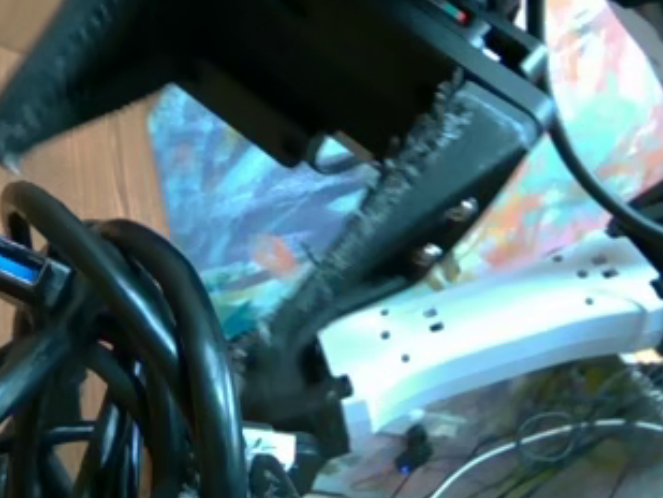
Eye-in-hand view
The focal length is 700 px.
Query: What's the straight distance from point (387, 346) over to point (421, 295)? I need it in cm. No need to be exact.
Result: About 4 cm
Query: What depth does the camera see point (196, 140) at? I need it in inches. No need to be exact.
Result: About 38 in
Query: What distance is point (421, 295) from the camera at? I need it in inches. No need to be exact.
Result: About 17 in
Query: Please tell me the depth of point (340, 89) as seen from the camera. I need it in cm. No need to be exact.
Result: About 19 cm
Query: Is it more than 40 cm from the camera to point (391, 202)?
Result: No
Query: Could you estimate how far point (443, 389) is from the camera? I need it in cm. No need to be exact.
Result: About 41 cm
